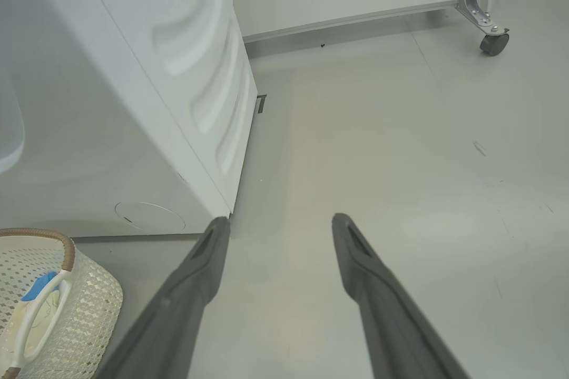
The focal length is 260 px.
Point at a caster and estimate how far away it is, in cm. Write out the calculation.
Location: (493, 42)
Edges: (480, 46), (506, 44)
Size in pixels = sqrt((506 - 480)^2 + (46 - 44)^2) = 26 px
Actual size ≈ 6.4 cm
Depth = focal length * actual size / size in pixels = 260 * 6.4 / 26 = 64.0 cm
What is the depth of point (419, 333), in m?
0.061
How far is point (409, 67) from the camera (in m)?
0.698
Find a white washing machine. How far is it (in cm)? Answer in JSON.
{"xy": [100, 100], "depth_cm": 24.0}
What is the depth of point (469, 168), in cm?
47.9
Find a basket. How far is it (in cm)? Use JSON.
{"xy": [11, 256], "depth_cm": 45.0}
